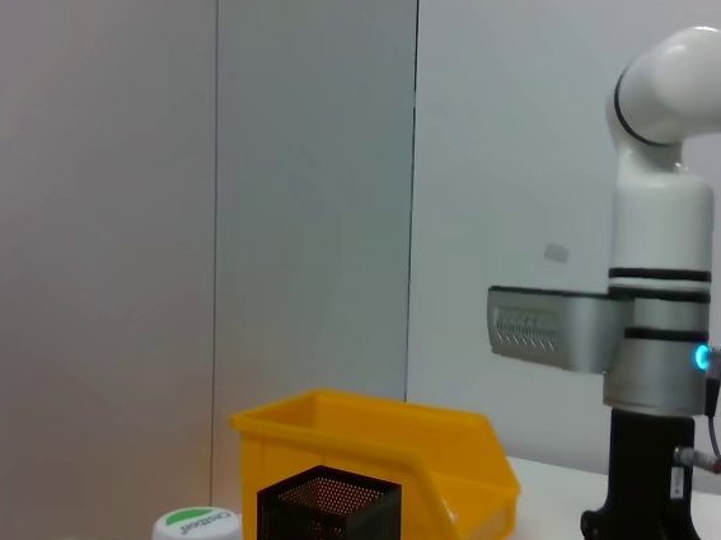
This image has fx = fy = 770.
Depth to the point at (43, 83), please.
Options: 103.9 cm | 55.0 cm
55.0 cm
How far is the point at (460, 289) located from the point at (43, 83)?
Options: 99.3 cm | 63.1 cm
63.1 cm
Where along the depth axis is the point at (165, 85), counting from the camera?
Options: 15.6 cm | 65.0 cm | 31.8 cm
65.0 cm
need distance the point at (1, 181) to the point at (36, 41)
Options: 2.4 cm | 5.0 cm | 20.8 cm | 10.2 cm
10.2 cm
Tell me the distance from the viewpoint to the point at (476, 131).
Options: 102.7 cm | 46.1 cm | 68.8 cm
102.7 cm
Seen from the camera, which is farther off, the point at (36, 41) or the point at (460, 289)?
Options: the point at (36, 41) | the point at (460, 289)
the point at (460, 289)
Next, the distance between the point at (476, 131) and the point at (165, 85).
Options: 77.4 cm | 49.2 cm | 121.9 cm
49.2 cm
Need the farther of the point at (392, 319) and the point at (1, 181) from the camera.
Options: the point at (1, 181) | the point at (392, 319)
the point at (392, 319)
